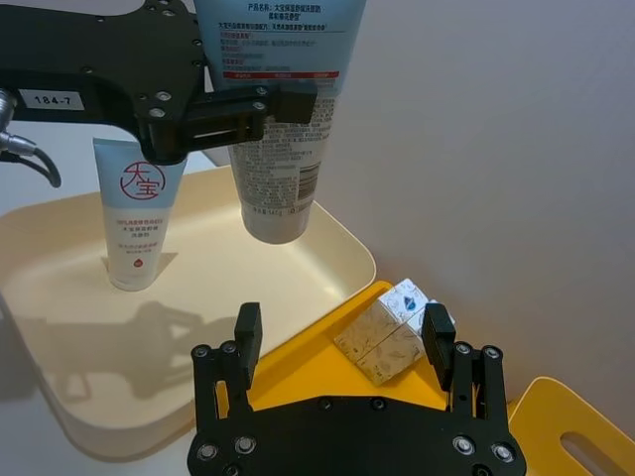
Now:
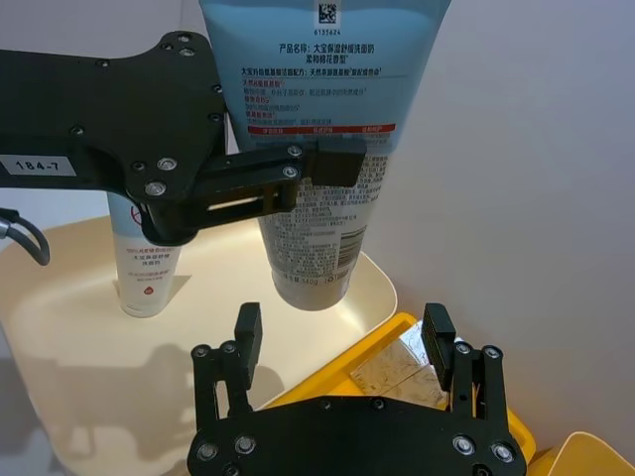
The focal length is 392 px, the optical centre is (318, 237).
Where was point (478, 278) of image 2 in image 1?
[450, 243]
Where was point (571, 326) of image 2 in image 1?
[532, 281]
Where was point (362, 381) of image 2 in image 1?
[345, 345]
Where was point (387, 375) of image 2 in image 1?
[368, 336]
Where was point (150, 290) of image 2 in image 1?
[139, 262]
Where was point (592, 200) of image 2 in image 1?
[547, 163]
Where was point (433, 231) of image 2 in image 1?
[407, 201]
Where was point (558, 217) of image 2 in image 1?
[518, 181]
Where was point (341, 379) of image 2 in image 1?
[325, 344]
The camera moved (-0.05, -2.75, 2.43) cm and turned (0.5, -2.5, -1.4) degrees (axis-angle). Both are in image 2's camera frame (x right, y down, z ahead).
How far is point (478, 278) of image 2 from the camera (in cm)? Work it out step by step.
In image 1: (450, 243)
Lens distortion: small
Corrected for the turn = (450, 243) rotated by (-0.5, 2.5, 1.4) degrees = (469, 250)
Disparity in y = 250 - 278 = -28 px
Pixels from centre = 250 - 237 = 13 px
Depth = (focal length * move down - pixels from centre * move ahead) / disparity = (392 * (-2.75) - 13 * 2.43) / (-28) = (-1078 - 31.59) / (-28) = -1109.59 / (-28) = 39.6 cm
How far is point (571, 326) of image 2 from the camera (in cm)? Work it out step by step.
In image 1: (532, 281)
Lens distortion: small
Corrected for the turn = (532, 281) rotated by (-0.5, 2.5, 1.4) degrees = (554, 291)
Disparity in y = 291 - 326 = -35 px
Pixels from centre = 291 - 237 = 54 px
Depth = (focal length * move down - pixels from centre * move ahead) / disparity = (392 * (-2.75) - 54 * 2.43) / (-35) = (-1078 - 131.22) / (-35) = -1209.22 / (-35) = 34.5 cm
